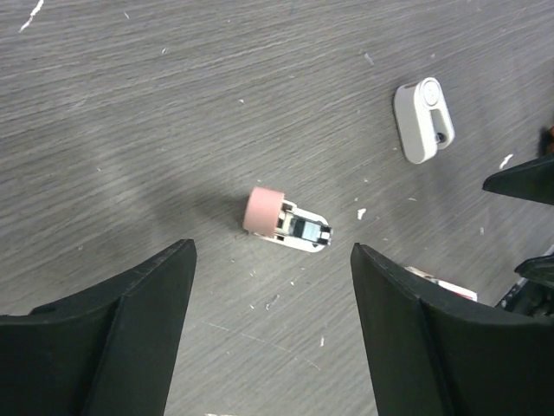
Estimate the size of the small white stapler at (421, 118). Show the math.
True size ≈ 6.2 cm
Opposite edges: (411, 84), (433, 155)
Apparent size = √((433 - 411)² + (155 - 84)²) = 74 px
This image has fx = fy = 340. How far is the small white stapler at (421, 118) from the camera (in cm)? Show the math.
Distance = focal length · true size / apparent size = 340 · 6.2 / 74 = 28.5 cm
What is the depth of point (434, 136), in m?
0.291
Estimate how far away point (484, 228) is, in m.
0.375
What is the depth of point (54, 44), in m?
0.168
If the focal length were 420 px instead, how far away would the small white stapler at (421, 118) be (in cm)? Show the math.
Distance = focal length · true size / apparent size = 420 · 6.2 / 74 = 35.2 cm
